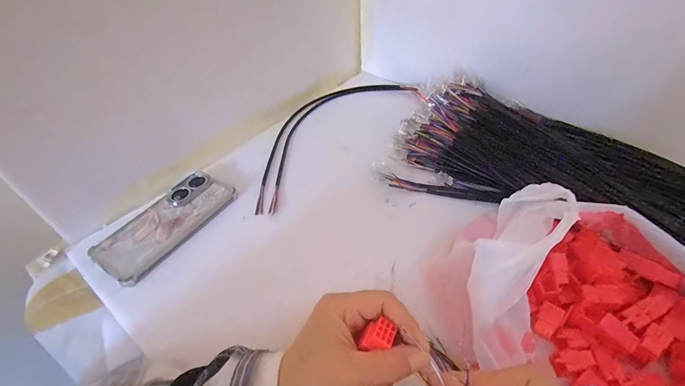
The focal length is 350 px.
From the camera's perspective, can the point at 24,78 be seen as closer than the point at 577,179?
Yes

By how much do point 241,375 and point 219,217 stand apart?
0.748 feet

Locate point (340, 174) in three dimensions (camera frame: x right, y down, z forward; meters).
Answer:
(-0.002, -0.026, 0.482)

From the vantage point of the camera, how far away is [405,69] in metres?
0.717

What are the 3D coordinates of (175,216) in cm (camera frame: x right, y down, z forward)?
(-20.3, 2.9, 42.4)

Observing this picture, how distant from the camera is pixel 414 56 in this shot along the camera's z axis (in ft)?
2.315

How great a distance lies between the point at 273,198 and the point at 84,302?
22.6cm

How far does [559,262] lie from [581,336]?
0.070 m

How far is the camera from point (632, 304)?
319 mm

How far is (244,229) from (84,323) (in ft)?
0.588

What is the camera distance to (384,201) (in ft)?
1.491

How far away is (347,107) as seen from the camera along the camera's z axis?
589 millimetres

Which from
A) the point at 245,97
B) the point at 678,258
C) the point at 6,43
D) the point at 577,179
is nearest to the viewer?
the point at 6,43

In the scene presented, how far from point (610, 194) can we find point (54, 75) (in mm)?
588

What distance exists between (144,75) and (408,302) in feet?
1.182

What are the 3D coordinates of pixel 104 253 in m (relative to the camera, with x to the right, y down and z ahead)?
(-0.265, 0.067, 0.389)

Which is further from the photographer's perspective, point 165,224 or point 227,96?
point 227,96

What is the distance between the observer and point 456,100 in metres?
0.510

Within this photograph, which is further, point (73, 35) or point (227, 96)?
point (227, 96)

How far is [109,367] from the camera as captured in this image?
32.3cm

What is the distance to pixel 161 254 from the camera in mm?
392

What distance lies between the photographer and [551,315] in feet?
1.070

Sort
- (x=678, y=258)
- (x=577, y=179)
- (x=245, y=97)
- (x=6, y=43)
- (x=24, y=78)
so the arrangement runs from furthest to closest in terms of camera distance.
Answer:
(x=245, y=97) → (x=577, y=179) → (x=678, y=258) → (x=24, y=78) → (x=6, y=43)
